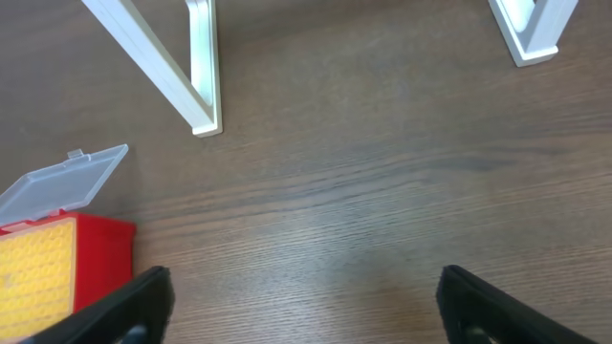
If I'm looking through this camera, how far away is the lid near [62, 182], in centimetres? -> The lid near [62, 182] has a depth from the camera of 32.1 cm.
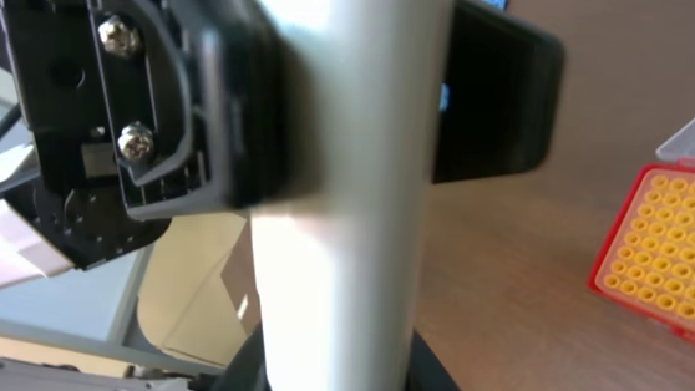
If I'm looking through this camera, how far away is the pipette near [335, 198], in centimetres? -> The pipette near [335, 198] has a depth from the camera of 5.0 cm.
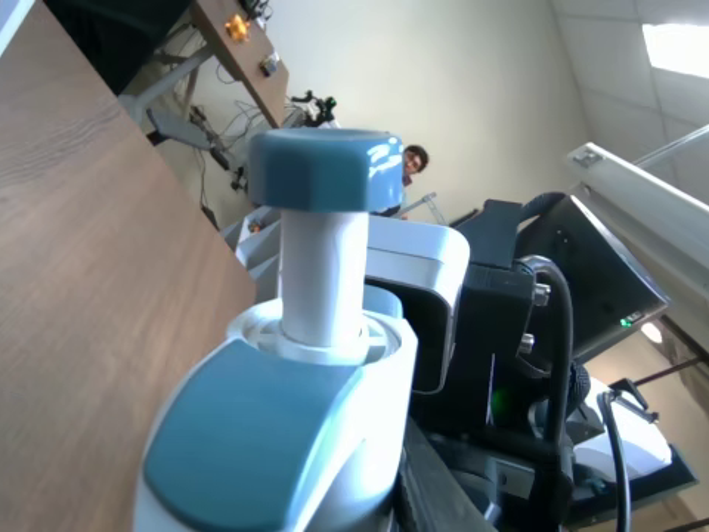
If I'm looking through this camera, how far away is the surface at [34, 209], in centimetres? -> The surface at [34, 209] has a depth from the camera of 46.1 cm.
